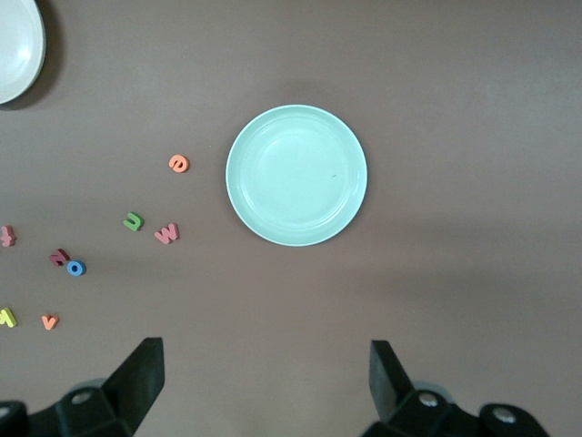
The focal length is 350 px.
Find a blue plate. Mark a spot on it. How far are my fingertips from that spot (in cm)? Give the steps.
Where the fingertips would meet: pixel (270, 348), depth ≈ 16.4 cm
Blue plate: pixel (297, 172), depth ≈ 51.3 cm
Forward = object depth - fingertip depth = 51.3 - 16.4 = 34.9 cm
Right of the fingertips ≈ 1.7 cm
Down from the fingertips ≈ -12.9 cm
Distance = √(forward² + right² + down²) = √(34.9² + 1.7² + (-12.9)²) = 37.2 cm
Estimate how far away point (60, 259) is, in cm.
56.4
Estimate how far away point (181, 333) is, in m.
0.588
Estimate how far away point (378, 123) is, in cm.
49.7
